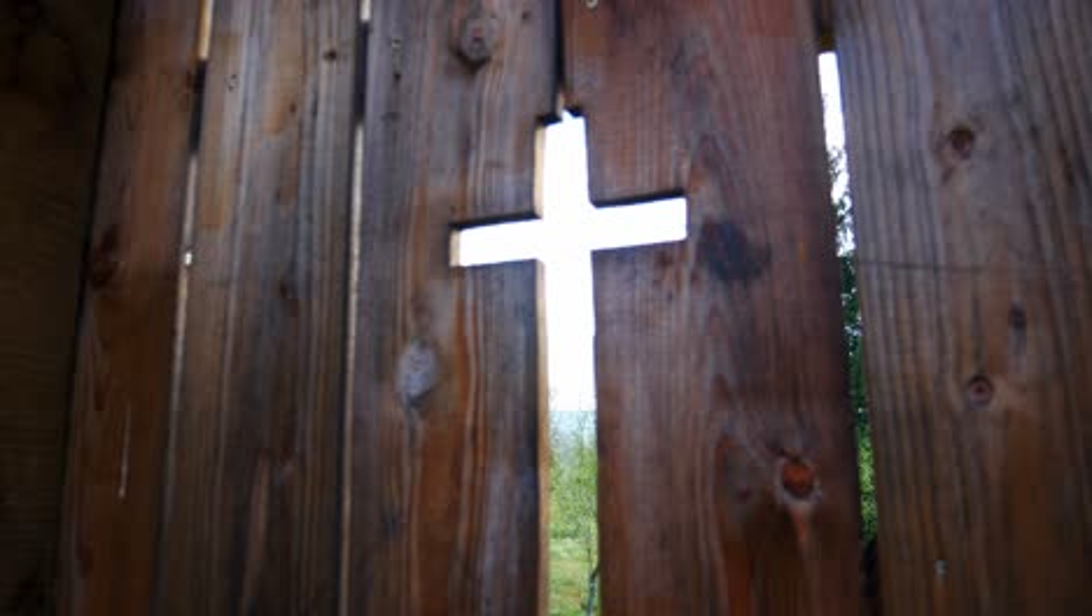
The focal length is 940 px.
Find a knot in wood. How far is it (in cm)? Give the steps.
Position in the image: (416, 374)
Edges: (409, 407), (423, 341)
Size in the image = sqrt((423 - 409)^2 + (407 - 341)^2) = 67 px
Physical size ≈ 3.8 cm
Distance from the camera = focal length * physical size / size in the image = 940 * 3.8 / 67 = 53.3 cm
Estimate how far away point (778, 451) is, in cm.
47.5
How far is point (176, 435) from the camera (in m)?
0.572
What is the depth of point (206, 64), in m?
0.615
